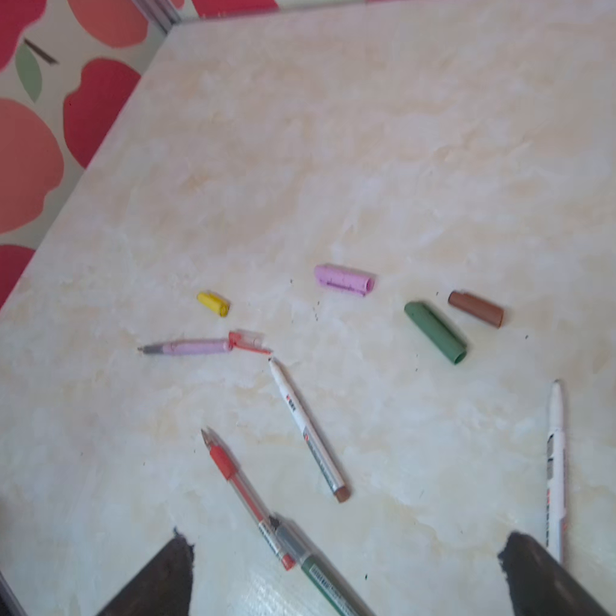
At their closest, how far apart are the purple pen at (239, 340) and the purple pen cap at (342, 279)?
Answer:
7.6 cm
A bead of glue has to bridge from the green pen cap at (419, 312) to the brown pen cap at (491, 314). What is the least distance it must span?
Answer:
1.3 cm
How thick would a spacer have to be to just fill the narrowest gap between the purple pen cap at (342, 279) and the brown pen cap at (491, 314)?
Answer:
6.7 cm
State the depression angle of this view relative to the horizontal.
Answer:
52 deg
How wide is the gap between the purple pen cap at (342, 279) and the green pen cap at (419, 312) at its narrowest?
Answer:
3.8 cm
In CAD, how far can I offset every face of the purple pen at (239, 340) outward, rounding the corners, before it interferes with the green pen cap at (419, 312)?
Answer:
13.8 cm
